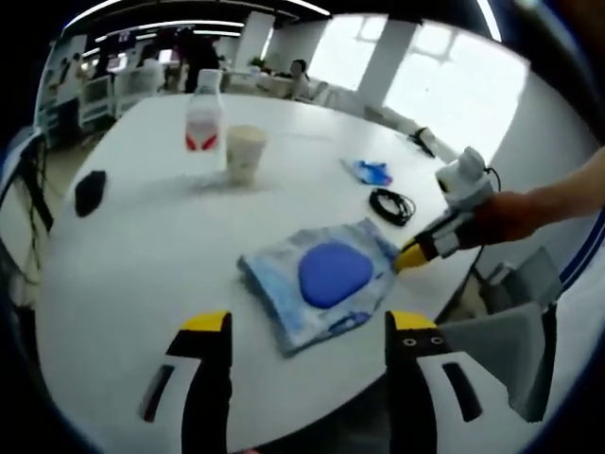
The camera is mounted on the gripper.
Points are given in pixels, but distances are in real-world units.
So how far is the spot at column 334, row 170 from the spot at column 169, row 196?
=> 35 centimeters
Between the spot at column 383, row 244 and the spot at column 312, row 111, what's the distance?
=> 90 centimeters
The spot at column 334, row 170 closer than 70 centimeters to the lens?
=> yes
